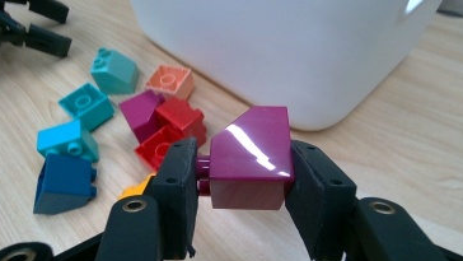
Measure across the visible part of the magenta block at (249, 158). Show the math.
Actual span ≈ 2.8 cm
Opposite edges: (210, 158), (290, 158)
Span in the image = 290 - 210 = 80 px
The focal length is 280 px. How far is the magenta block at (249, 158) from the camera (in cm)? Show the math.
Depth = focal length × actual span / span in the image = 280 × 2.8 / 80 = 9.8 cm
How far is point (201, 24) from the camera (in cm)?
20.4
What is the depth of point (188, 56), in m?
0.250
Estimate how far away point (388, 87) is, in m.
0.238
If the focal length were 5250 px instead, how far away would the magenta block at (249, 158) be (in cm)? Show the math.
Depth = focal length × actual span / span in the image = 5250 × 2.8 / 80 = 183.7 cm
